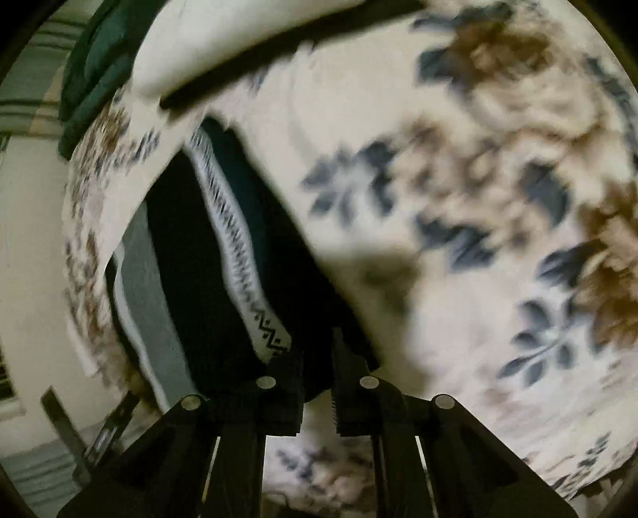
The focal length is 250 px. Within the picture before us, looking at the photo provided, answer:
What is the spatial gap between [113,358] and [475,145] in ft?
2.161

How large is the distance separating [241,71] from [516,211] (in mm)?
270

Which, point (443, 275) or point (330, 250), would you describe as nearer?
point (443, 275)

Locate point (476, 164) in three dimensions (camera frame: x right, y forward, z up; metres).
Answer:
(0.098, 0.116, 0.065)

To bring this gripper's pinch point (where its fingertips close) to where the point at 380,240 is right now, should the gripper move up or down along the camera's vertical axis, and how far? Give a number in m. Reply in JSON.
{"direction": "up", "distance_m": 0.055}

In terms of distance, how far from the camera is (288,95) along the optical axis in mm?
162

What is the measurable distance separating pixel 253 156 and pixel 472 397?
0.800 ft

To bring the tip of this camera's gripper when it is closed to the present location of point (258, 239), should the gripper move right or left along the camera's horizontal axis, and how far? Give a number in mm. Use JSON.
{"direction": "left", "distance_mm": 39}

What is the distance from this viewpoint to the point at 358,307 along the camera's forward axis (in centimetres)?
15.3

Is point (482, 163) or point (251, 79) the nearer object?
point (482, 163)

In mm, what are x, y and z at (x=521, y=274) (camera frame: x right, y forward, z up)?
(125, 111, -2)

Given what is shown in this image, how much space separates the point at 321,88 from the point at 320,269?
140 millimetres

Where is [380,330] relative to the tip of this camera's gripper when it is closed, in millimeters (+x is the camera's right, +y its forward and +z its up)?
(39, 19, -1)

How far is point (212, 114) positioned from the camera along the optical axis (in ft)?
0.653

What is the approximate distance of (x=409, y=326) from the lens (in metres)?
0.141

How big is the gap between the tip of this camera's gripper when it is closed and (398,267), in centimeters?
6.3

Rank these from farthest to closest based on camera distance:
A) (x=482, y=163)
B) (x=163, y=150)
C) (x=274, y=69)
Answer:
(x=163, y=150) → (x=274, y=69) → (x=482, y=163)

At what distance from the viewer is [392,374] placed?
147mm

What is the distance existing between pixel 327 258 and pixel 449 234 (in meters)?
0.078

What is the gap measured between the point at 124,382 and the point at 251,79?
60.8 cm

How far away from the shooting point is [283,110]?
16.5 cm

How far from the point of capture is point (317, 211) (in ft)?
0.520

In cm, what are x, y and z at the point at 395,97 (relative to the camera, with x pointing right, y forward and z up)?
(5.5, 13.1, 11.8)

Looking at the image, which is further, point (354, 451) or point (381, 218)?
point (354, 451)

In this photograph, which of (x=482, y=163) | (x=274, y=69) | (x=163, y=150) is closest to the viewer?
(x=482, y=163)

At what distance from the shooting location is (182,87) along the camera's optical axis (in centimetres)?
20.3

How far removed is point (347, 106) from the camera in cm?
14.5
